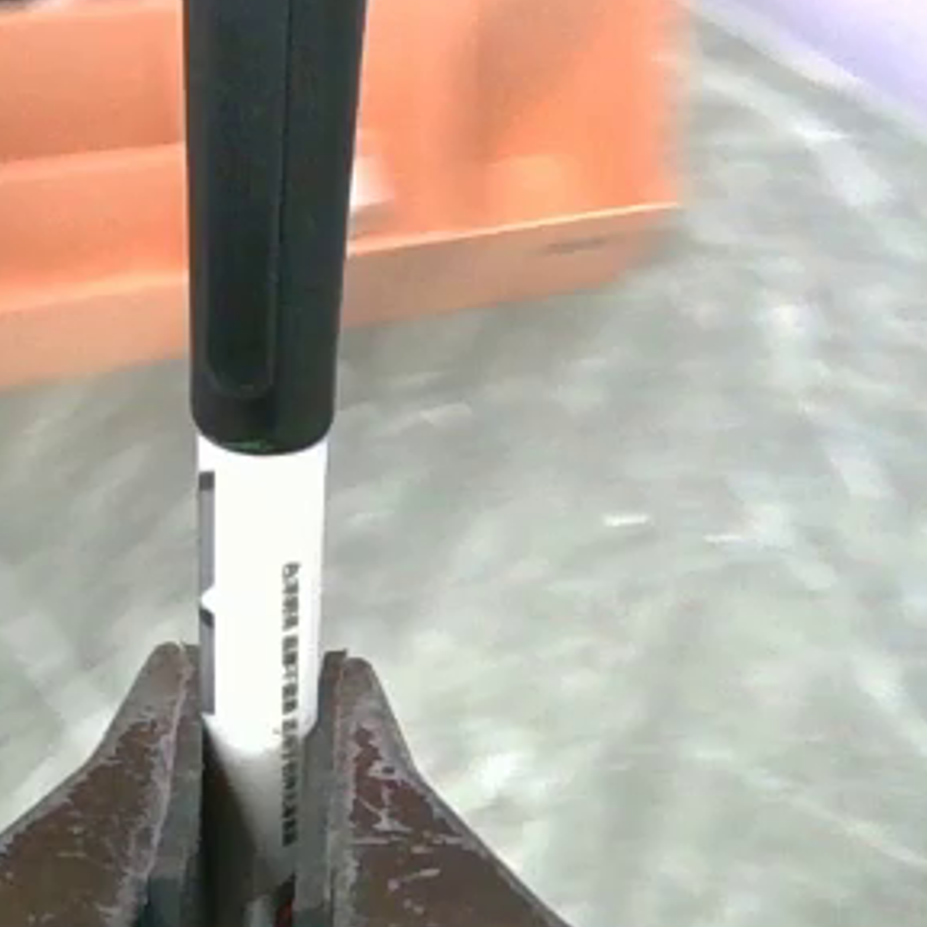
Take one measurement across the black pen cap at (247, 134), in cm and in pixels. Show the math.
Real size ~ 1.1 cm
Endpoints: (187, 134), (354, 134)
Size in the image = 354 - 187 = 167 px
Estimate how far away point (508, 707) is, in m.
0.409
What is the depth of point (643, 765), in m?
0.410
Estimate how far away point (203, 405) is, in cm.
10.3
